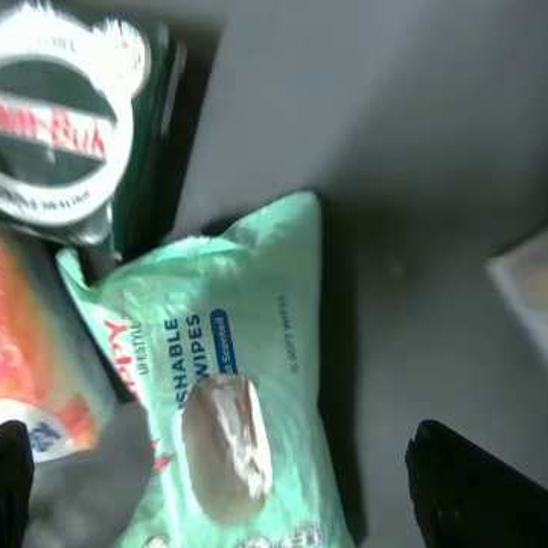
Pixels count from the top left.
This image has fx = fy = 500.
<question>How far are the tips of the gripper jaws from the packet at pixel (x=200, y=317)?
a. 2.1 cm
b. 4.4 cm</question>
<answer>b.</answer>
